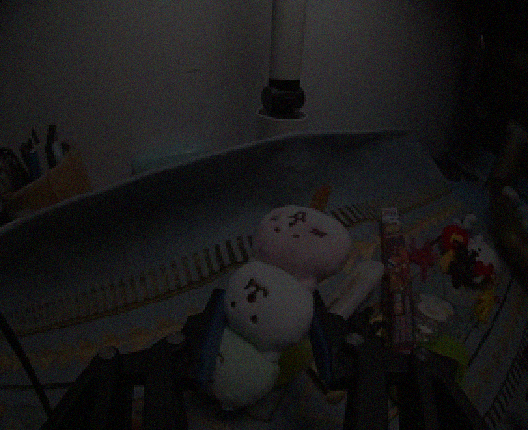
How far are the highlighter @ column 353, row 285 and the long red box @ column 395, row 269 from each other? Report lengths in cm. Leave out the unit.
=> 4.4
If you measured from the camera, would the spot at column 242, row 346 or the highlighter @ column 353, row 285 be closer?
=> spot at column 242, row 346
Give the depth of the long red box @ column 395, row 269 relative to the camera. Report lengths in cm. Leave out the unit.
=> 16.5
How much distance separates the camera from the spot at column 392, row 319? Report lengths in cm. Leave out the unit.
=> 13.2
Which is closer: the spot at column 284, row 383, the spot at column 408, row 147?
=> spot at column 284, row 383
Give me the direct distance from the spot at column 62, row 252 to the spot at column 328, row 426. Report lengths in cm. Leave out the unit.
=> 24.0
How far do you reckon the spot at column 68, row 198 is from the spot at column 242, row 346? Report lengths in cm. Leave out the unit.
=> 16.9
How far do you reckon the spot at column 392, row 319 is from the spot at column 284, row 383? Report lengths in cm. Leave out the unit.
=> 8.5
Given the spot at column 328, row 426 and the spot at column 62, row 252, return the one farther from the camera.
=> spot at column 62, row 252
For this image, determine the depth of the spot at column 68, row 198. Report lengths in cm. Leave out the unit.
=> 13.8
